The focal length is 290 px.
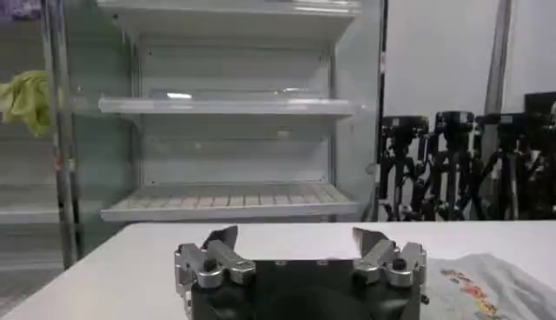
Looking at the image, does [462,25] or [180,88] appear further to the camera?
[462,25]

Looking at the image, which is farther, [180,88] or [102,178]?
[180,88]

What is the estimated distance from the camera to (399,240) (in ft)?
1.935

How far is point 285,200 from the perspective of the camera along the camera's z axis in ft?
3.699

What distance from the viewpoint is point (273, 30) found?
47.29 inches

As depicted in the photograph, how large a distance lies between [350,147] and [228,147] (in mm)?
561

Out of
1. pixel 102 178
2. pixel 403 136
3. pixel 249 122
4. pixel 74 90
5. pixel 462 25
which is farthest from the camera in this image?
pixel 462 25

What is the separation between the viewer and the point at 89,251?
907 millimetres

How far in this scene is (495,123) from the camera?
1.343m

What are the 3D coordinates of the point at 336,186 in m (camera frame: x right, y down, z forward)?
(0.273, 0.107, 1.359)

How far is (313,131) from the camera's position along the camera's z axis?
1.397 m

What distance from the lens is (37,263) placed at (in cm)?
124.5

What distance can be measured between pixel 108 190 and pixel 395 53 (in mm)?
1602

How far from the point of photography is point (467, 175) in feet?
4.397

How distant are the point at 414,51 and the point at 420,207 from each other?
100.4 centimetres

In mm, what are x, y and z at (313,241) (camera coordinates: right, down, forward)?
(70, 158, 584)

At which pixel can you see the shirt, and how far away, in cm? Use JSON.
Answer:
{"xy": [482, 283], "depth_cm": 41.0}

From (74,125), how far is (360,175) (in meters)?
0.967
